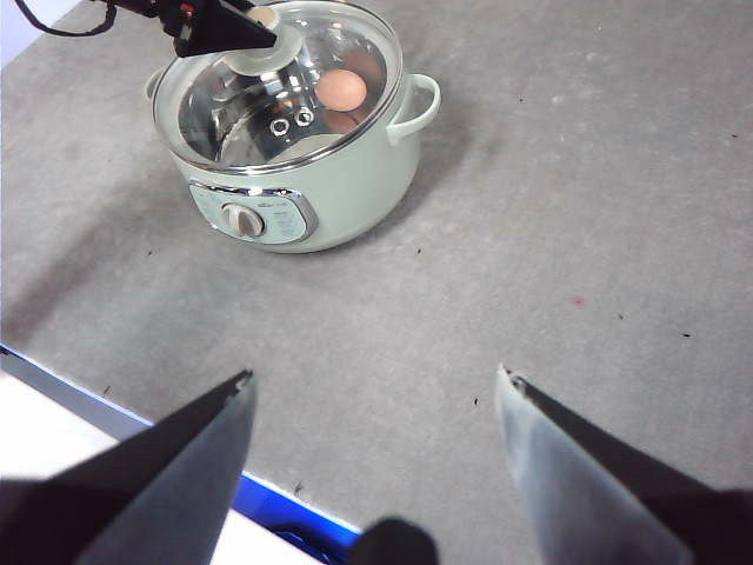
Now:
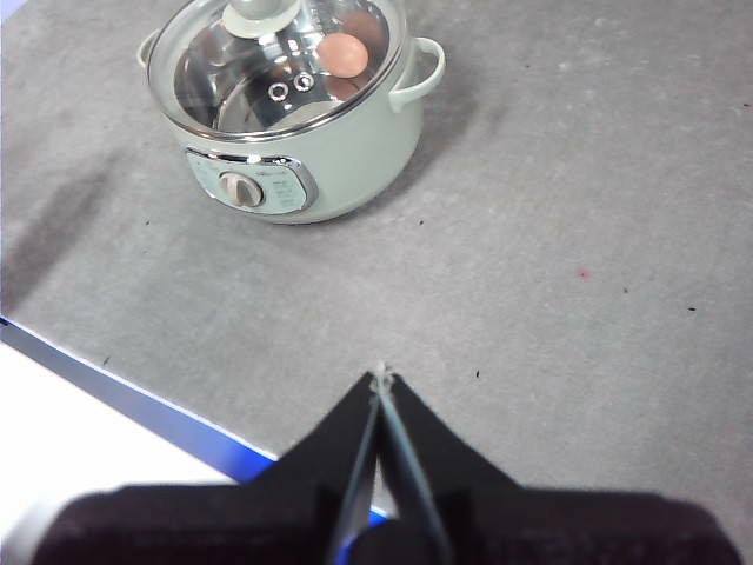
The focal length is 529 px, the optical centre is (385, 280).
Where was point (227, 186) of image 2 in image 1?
[229, 217]
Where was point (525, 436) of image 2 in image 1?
hidden
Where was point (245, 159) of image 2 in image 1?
[246, 191]
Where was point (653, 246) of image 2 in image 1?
[647, 273]
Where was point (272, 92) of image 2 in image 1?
[273, 127]
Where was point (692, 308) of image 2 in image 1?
[686, 335]
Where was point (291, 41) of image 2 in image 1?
[292, 78]
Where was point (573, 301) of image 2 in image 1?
[569, 328]
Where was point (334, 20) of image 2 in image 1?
[334, 57]
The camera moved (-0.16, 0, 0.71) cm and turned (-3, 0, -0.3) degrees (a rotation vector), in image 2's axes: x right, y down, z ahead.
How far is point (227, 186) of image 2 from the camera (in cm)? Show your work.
In image 1: (229, 217)
Lens distortion: small
With the camera's turn undone = (229, 217) rotated by (3, 0, 0.3) degrees = (228, 188)
Parallax in y = 188 - 186 = 2 px, too small to triangulate
Depth ≈ 46.1 cm
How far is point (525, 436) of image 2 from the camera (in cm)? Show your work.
In image 1: hidden, so can't triangulate
Depth ≈ 41.2 cm
